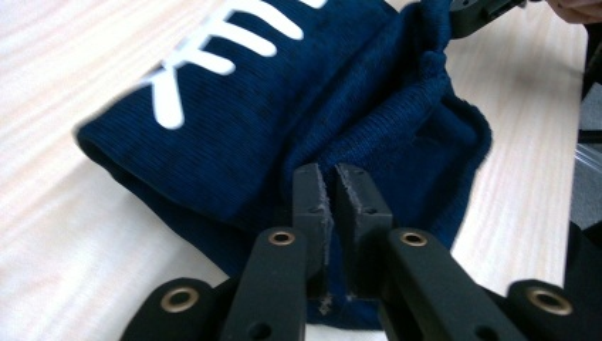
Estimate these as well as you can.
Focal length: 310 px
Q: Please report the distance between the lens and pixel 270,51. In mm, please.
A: 140 mm
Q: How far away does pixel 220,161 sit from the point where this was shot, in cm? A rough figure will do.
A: 12 cm
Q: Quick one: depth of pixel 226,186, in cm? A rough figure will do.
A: 11 cm
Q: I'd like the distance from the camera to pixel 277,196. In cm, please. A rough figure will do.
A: 11 cm
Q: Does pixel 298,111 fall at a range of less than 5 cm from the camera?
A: no
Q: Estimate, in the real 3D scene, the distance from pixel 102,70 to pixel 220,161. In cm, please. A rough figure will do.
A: 13 cm
